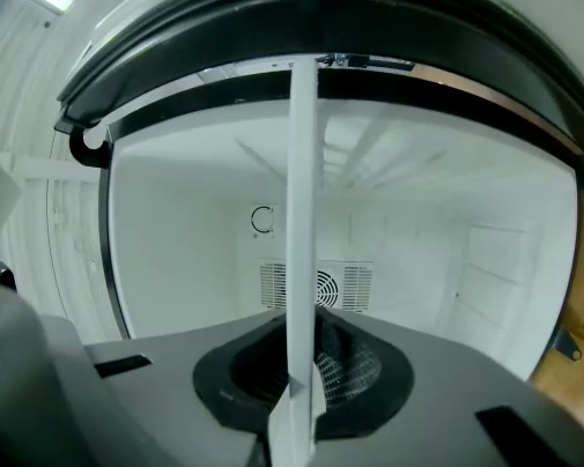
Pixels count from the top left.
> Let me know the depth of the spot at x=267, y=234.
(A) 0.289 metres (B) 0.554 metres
(A) 0.289 metres
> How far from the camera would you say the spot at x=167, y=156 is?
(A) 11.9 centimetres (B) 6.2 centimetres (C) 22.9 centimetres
(A) 11.9 centimetres
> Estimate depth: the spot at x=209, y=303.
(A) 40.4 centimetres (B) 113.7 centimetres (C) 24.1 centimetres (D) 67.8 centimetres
(C) 24.1 centimetres
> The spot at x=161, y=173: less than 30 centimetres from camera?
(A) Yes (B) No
(A) Yes
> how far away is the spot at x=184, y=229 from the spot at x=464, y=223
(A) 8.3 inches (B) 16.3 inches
(B) 16.3 inches
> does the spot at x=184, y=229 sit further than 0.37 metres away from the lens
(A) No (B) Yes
(A) No
